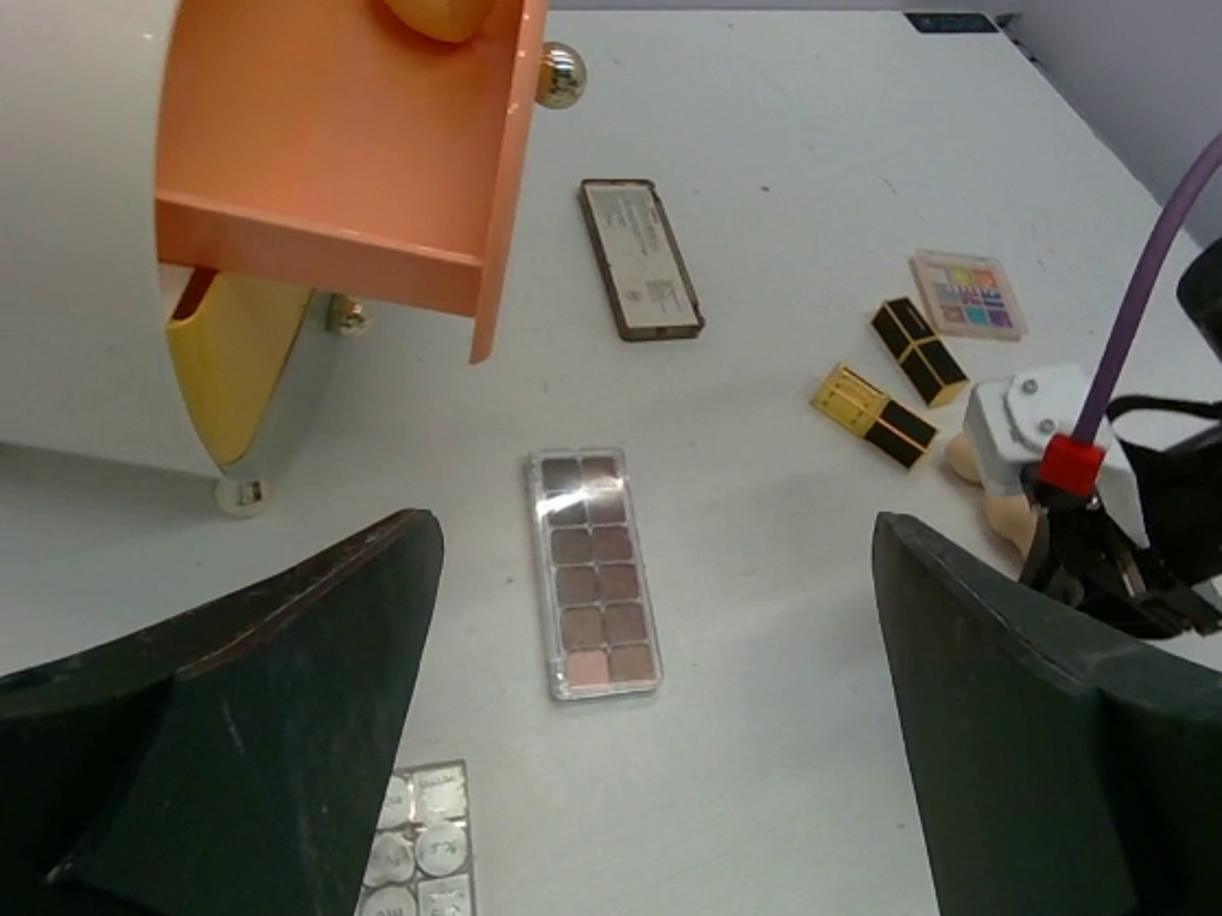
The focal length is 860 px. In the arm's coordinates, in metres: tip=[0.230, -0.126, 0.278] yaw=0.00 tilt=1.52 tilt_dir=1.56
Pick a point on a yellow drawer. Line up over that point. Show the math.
Yellow drawer: pixel (219, 350)
Where the gripper would land: (495, 838)
Offset right in the image ~ -0.118 m
Offset up in the image ~ 0.107 m
Image right, in the arm's axes = (cos(yaw), sin(yaw)) = (cos(0.00), sin(0.00)) = (1.000, 0.000)
Image up, in the arm's axes = (-sin(yaw), cos(yaw)) = (0.000, 1.000)
Move = offset right * image right + offset up * image up = -0.118 * (1.000, 0.000) + 0.107 * (0.000, 1.000) = (-0.118, 0.107) m
New position = tip + move = (0.230, -0.126) + (-0.118, 0.107) = (0.112, -0.019) m
Distance to move = sqrt((-0.118)**2 + 0.107**2) = 0.159 m
Lined up already (within 0.02 m)? 0.159 >= 0.02, so no
